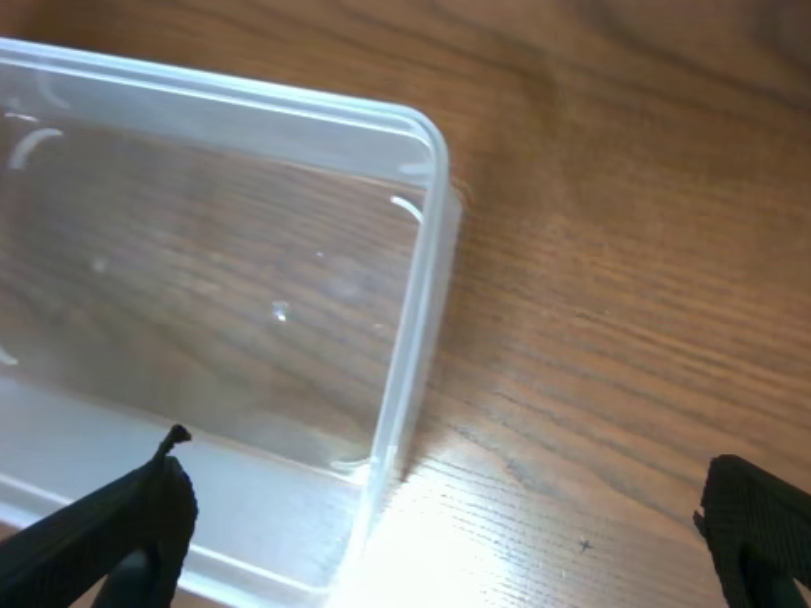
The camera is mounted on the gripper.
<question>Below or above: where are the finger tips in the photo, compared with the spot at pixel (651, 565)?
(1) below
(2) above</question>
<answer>(2) above</answer>
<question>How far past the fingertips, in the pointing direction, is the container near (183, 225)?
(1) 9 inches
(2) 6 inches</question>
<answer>(1) 9 inches</answer>
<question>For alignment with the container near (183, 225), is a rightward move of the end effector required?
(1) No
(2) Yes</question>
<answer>(1) No</answer>
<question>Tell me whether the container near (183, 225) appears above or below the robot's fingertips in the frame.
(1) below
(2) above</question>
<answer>(2) above</answer>
